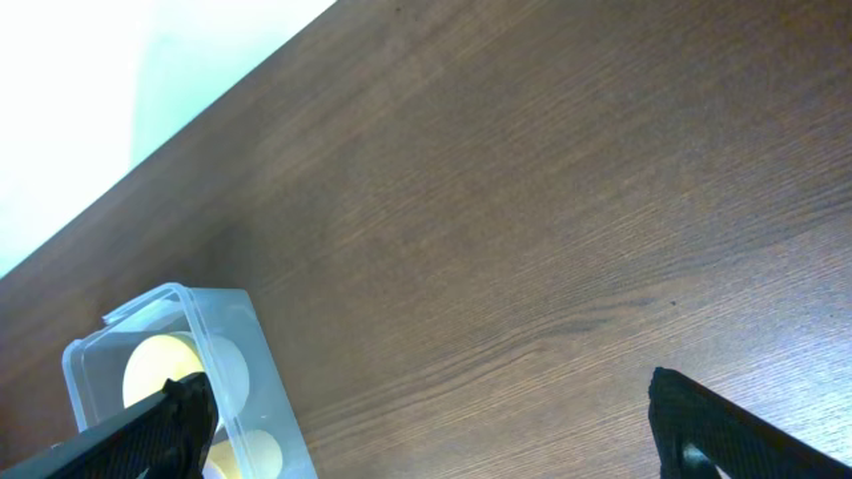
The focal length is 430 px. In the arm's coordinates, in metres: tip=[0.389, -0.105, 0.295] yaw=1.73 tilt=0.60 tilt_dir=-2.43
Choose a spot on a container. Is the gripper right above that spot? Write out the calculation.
Container: pixel (205, 314)
Where the gripper would land: (539, 303)
Offset right in the image ≈ -0.302 m
Offset up in the image ≈ -0.016 m
Image right, in the arm's axes = (cos(yaw), sin(yaw)) = (cos(1.73), sin(1.73)) = (-0.159, 0.987)
Image up, in the arm's axes = (-sin(yaw), cos(yaw)) = (-0.987, -0.159)
Move = offset right × image right + offset up × image up = -0.302 × (-0.159, 0.987) + (-0.016) × (-0.987, -0.159) = (0.064, -0.296) m
Target = tip + move = (0.389, -0.105) + (0.064, -0.296) = (0.453, -0.401) m
Distance to move = √(0.064² + (-0.296)²) = 0.303 m
Lined up (within 0.02 m)? 0.303 ≥ 0.02, so no
